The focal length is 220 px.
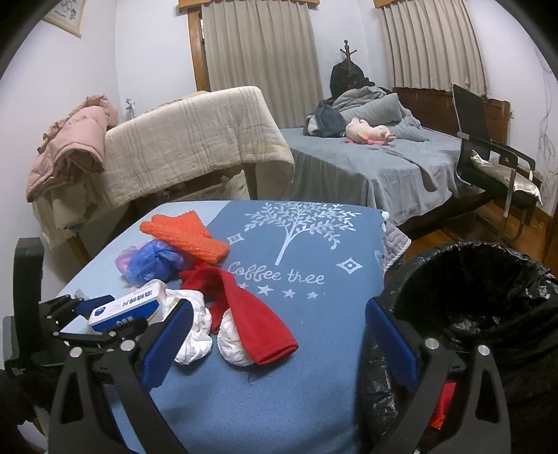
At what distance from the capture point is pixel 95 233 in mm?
1148

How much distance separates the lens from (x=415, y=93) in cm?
189.7

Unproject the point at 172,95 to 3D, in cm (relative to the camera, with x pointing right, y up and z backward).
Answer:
(-126.2, 168.8, -188.2)

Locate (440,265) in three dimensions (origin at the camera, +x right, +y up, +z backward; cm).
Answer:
(21.8, -3.7, -22.9)

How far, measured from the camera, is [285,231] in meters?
0.353

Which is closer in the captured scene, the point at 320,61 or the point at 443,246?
the point at 443,246

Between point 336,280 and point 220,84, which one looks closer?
point 336,280

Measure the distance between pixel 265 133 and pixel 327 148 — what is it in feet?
1.763

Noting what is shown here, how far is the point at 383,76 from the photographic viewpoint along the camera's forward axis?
7.339 ft

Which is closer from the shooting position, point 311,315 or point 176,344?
point 176,344

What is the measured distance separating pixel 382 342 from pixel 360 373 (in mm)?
87

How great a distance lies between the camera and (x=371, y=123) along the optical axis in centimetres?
134.0

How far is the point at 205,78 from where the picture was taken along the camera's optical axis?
193.5 cm

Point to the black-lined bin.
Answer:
[470, 297]

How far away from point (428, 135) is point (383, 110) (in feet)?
2.036

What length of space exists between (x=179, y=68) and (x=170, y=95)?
0.365 m

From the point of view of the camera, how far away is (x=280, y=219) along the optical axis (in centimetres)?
38.7

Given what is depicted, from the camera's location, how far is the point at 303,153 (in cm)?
118.1

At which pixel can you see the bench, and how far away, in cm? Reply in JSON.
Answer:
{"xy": [313, 401], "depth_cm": 13.6}
